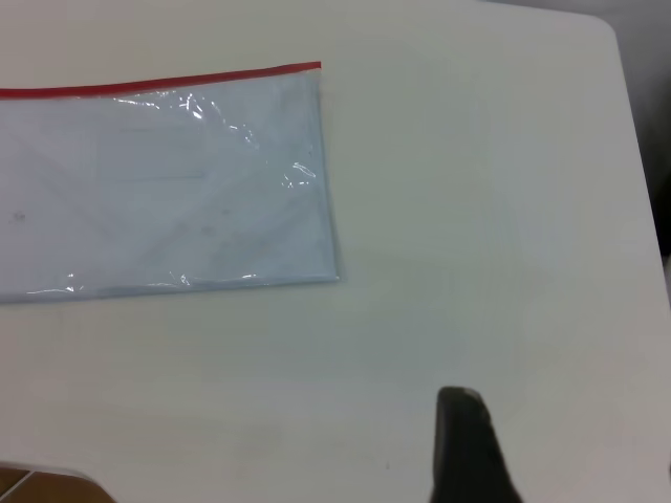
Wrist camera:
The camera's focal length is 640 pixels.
Prompt: Find the bag. Give the pixel, then the depth in cm. Answer in JSON.
Response: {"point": [168, 188], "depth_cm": 56.3}

Prompt: How much farther than point (171, 226) is point (610, 100) from the camera (cm)? Answer in JSON.
Response: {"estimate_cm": 10.7}

Prompt: please estimate depth for point (173, 310)
Give it in cm. Answer in JSON.
Response: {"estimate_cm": 50.6}

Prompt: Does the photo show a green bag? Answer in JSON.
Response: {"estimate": false}

